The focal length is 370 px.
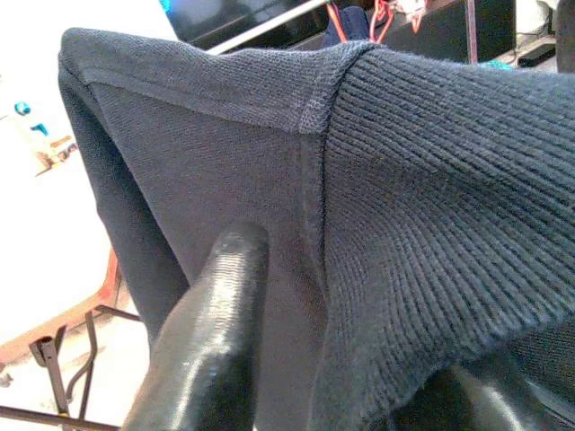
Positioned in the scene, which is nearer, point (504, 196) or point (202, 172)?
point (504, 196)

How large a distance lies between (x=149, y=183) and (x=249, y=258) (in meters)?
0.091

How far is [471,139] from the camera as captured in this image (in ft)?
0.191

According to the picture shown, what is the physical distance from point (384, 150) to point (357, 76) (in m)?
0.015

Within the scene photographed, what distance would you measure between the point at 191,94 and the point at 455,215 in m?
0.082

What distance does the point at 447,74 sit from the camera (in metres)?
0.062

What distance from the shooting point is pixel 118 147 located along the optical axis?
15.0 centimetres

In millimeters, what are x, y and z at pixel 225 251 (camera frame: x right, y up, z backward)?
(-14, -8, -76)

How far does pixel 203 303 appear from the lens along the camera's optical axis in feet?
0.203

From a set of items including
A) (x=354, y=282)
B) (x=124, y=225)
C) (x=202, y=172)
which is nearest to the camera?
(x=354, y=282)

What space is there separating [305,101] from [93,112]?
10.9 centimetres

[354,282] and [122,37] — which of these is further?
[122,37]

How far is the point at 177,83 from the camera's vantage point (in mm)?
111

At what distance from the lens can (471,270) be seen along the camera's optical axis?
5.7 cm

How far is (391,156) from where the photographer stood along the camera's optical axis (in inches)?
2.64

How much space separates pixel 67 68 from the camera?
0.141 metres

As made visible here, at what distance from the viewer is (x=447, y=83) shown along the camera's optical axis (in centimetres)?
6.2

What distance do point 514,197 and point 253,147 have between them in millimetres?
66

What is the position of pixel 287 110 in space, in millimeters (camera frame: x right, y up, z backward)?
(-1, 25, -88)

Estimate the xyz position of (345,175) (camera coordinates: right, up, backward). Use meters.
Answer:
(0.012, 0.008, -0.079)

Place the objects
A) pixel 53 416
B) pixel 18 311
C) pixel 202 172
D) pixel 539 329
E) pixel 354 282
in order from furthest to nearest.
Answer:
pixel 53 416 → pixel 18 311 → pixel 202 172 → pixel 354 282 → pixel 539 329

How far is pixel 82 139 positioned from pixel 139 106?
47 mm

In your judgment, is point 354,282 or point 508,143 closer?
point 508,143
